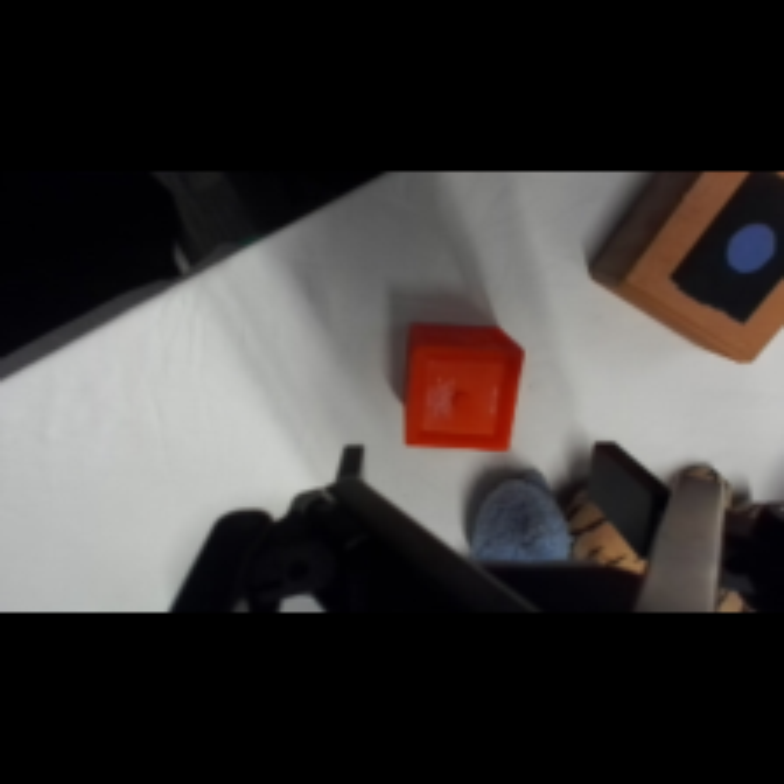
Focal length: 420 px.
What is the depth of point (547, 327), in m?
0.254
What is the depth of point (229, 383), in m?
0.268
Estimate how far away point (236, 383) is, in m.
0.268
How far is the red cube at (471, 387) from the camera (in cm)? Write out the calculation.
Physical size ≈ 5.5 cm
Edges: (408, 383), (516, 390)
Size in pixels = √((516 − 408)² + (390 − 383)²) = 108 px
Depth = focal length × physical size ÷ size in pixels = 420 × 5.5 ÷ 108 = 21.4 cm
